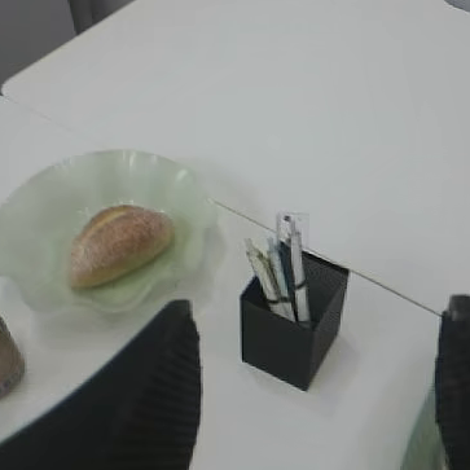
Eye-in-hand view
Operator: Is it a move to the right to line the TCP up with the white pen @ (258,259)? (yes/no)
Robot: No.
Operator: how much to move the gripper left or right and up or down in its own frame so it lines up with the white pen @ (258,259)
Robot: 1.7 inches left, 8.3 inches down.
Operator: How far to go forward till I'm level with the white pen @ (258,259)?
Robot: 14.5 inches.
